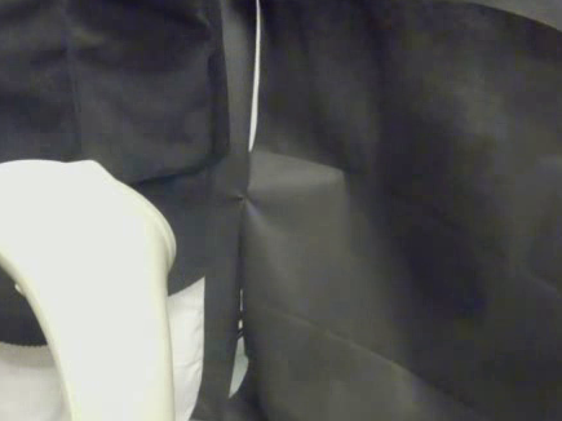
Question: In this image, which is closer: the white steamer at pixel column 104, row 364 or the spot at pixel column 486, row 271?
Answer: The white steamer at pixel column 104, row 364.

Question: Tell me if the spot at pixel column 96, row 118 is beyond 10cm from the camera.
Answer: Yep.

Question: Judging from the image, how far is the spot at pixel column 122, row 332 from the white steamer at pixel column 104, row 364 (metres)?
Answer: 0.013m.

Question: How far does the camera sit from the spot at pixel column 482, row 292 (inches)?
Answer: 27.6in.

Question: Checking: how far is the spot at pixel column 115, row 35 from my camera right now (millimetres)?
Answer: 211mm.

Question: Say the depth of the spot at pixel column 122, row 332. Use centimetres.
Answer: 11.4cm.

